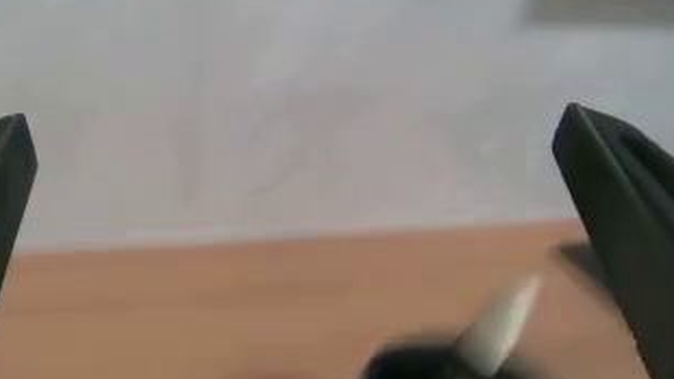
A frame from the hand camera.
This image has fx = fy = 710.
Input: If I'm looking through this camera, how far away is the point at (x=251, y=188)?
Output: 88.1 cm
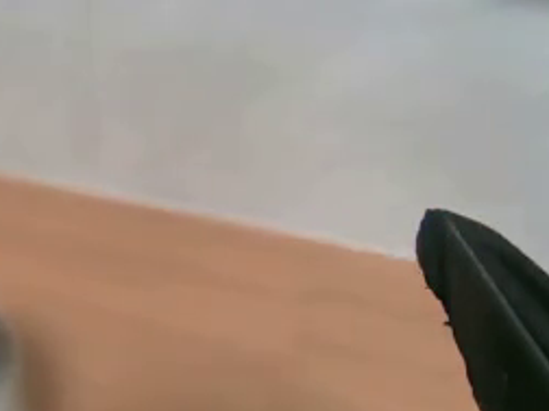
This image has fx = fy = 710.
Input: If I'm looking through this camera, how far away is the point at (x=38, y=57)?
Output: 76.1 cm
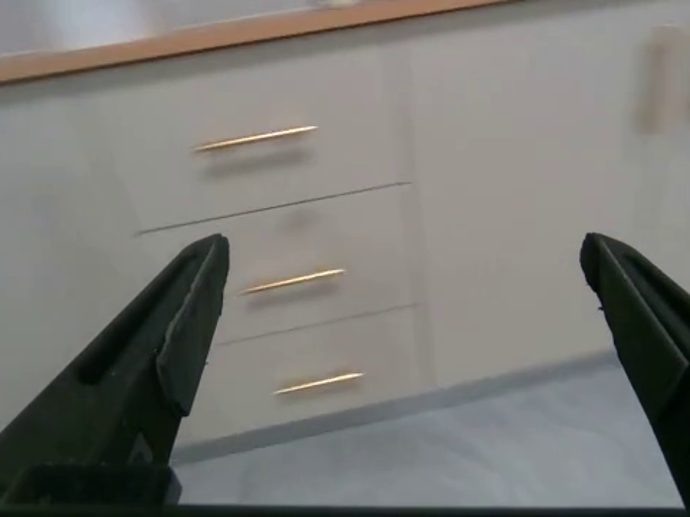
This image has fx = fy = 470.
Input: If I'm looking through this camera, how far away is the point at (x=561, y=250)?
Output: 78.3 cm
